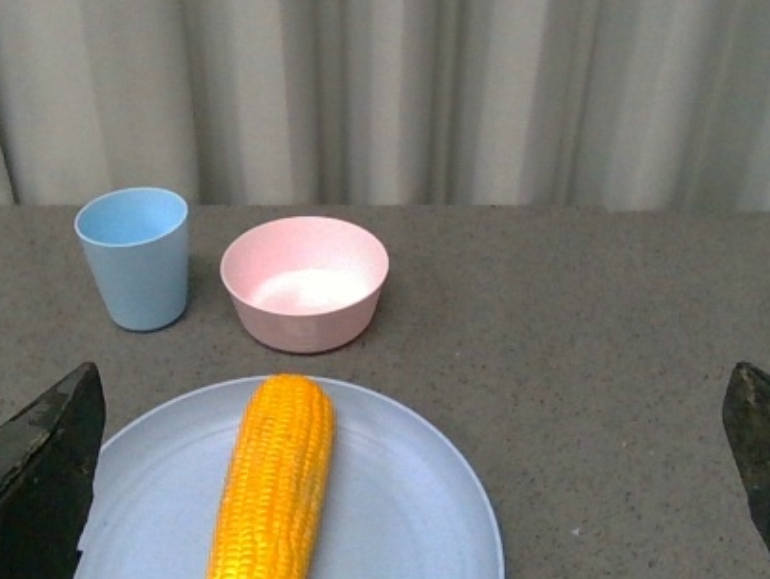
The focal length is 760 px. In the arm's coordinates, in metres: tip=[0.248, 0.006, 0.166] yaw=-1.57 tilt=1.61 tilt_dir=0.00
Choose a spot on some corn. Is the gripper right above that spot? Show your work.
Corn: pixel (272, 509)
Going straight down, the gripper lands: below the picture
Gap right in the picture ≈ -0.046 m
Gap up in the picture ≈ 0.172 m
Picture right, in the arm's axes = (cos(yaw), sin(yaw)) = (cos(-1.57), sin(-1.57)) = (0.001, -1.000)
Picture up, in the arm's axes = (-sin(yaw), cos(yaw)) = (1.000, 0.001)
Move = gap right × picture right + gap up × picture up = -0.046 × (0.001, -1.000) + 0.172 × (1.000, 0.001) = (0.172, 0.046) m
Target = tip + move = (0.248, 0.006) + (0.172, 0.046) = (0.420, 0.052) m
Length of the move = √(0.172² + 0.046²) = 0.178 m
Lined up (within 0.02 m)? 0.178 ≥ 0.02, so no
